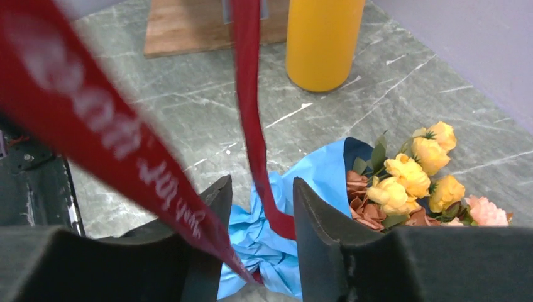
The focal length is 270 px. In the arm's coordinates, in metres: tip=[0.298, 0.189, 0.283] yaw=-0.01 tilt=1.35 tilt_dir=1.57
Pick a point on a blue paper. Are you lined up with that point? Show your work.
Blue paper: pixel (267, 253)
Spot straight below the gripper: (276, 243)
Offset right in the image ≈ -0.012 m
Offset up in the image ≈ -0.009 m
Image right, in the arm's axes = (cos(yaw), sin(yaw)) = (cos(-0.01), sin(-0.01)) = (1.000, -0.010)
Image up, in the arm's axes = (-sin(yaw), cos(yaw)) = (0.010, 1.000)
Move = offset right · image right + offset up · image up = -0.012 · (1.000, -0.010) + (-0.009) · (0.010, 1.000) = (-0.012, -0.009) m
Goal = tip + move = (0.298, 0.189) + (-0.012, -0.009) = (0.286, 0.180) m
Length of the move = √((-0.012)² + (-0.009)²) = 0.015 m
Lined up (within 0.02 m)? 0.015 < 0.02, so yes
